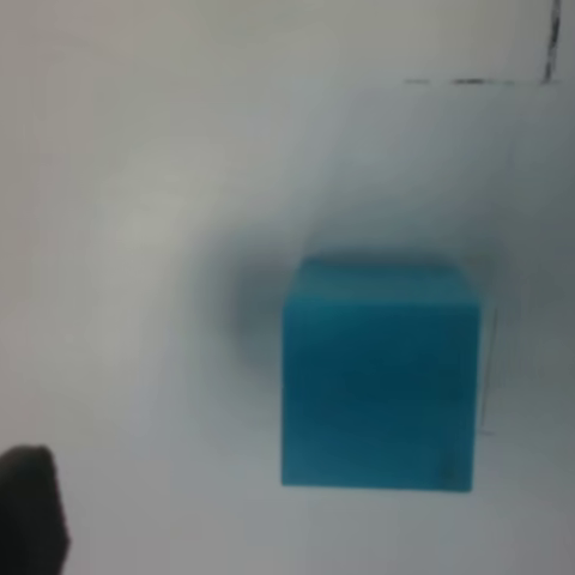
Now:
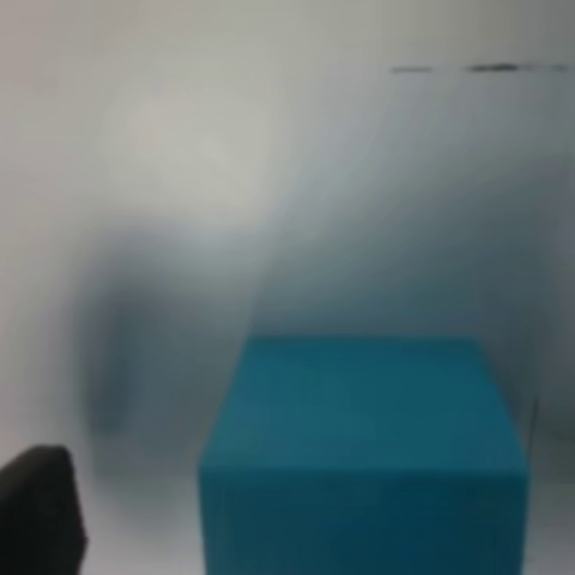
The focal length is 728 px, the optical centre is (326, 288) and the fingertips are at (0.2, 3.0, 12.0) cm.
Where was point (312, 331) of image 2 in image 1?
[344, 263]
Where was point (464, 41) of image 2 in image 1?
[449, 59]
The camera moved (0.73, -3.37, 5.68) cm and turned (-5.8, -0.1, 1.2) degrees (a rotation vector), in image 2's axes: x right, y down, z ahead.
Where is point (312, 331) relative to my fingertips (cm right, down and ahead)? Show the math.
In image 1: (344, 263)
Lens distortion: small
With the camera's turn undone = (344, 263) rotated by (5.8, 0.1, -1.2) degrees = (344, 188)
Shift in y = 188 - 331 = -143 px
Pixels from centre = 188 - 288 = -100 px
Depth = (focal length * move down - pixels from centre * move ahead) / shift = (728 * (-3.37) - (-100) * 5.68) / (-143) = (-2453.36 - (-568)) / (-143) = -1885.36 / (-143) = 13.2 cm
Right of the camera = (x - centre x) * depth / focal length = (312 - 326) * 13.2 / 728 = -0.3 cm
Down from the camera = (y - centre y) * depth / focal length = (331 - 288) * 13.2 / 728 = 0.8 cm
Offset = (right, down, depth) - fingertips = (-0.3, 0.8, 13.2) - (0.2, 3.0, 12.0) = (-0.5, -2.2, 1.2) cm
Would closing now pinch that exact spot? no
